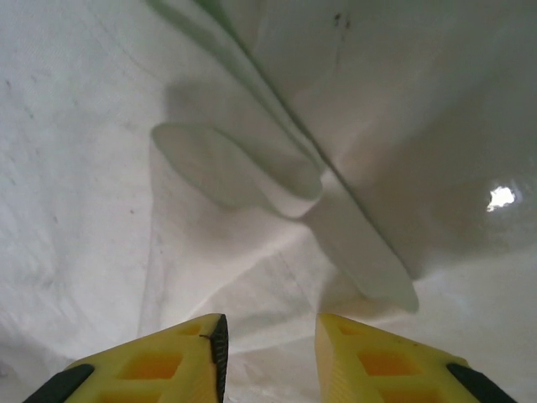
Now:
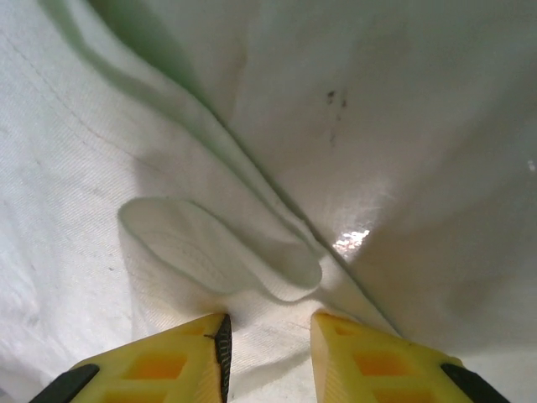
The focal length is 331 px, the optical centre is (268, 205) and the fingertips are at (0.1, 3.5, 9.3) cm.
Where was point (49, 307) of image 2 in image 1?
[68, 261]
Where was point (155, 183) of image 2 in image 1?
[182, 112]
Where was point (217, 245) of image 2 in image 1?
[235, 168]
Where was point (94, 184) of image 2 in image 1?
[127, 117]
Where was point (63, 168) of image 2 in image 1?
[100, 103]
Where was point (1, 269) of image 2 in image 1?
[21, 231]
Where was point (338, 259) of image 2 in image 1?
[339, 176]
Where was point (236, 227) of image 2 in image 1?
[251, 148]
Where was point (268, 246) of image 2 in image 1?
[279, 164]
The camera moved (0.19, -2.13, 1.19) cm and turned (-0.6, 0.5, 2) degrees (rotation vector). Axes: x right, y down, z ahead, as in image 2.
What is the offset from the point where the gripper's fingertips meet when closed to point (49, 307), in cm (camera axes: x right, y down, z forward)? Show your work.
Match in image 1: (68, 261)
Lens distortion: small
Without the rotation = (68, 261) rotated by (0.6, -0.5, -2) degrees = (66, 265)
Disparity in y = 265 - 307 = -42 px
Pixels from centre = 265 - 205 = 60 px
Depth = (focal length * move down - pixels from centre * move ahead) / disparity = (331 * (-2.13) - 60 * 1.19) / (-42) = (-705.03 - 71.4) / (-42) = -776.43 / (-42) = 18.5 cm
Right of the camera: about -12.4 cm
Down from the camera: about 5.8 cm
From the fingertips = (right, down, depth) - fingertips = (-12.4, 5.8, 18.5) - (0.1, 3.5, 9.3) = (-12.5, 2.3, 9.2) cm
Between the fingers? no
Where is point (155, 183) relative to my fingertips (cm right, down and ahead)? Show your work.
Match in image 1: (182, 112)
Lens distortion: small
Without the rotation = (182, 112) rotated by (0.6, -0.5, -2) degrees = (175, 111)
Disparity in y = 111 - 183 = -72 px
Pixels from centre = 111 - 205 = -94 px
Depth = (focal length * move down - pixels from centre * move ahead) / disparity = (331 * (-2.13) - (-94) * 1.19) / (-72) = (-705.03 - (-111.86)) / (-72) = -593.17 / (-72) = 8.2 cm
Right of the camera = (x - centre x) * depth / focal length = (155 - 268) * 8.2 / 331 = -2.8 cm
Down from the camera = (y - centre y) * depth / focal length = (183 - 205) * 8.2 / 331 = -0.5 cm
From the fingertips = (right, down, depth) - fingertips = (-2.8, -0.5, 8.2) - (0.1, 3.5, 9.3) = (-2.9, -4.0, -1.1) cm
Between the fingers? no
